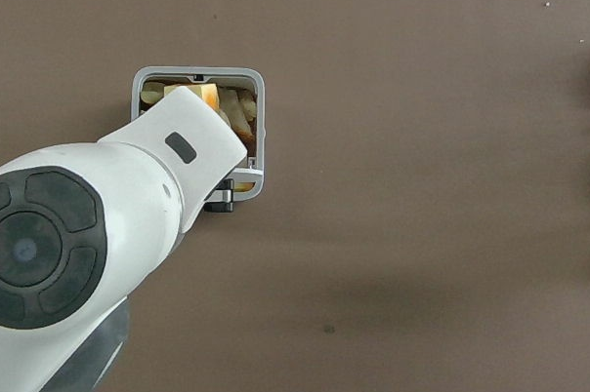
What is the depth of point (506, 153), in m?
0.884
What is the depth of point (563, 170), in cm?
88.4
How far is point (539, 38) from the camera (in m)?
0.900
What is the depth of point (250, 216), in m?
0.865
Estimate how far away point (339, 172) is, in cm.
88.1
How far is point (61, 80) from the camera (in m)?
0.893
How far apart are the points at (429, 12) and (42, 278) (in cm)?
75.6
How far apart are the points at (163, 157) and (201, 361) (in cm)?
50.0
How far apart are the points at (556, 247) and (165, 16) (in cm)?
59.1
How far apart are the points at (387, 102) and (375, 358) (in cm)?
33.0
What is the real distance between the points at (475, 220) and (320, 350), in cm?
26.2
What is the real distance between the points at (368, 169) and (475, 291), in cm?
20.3
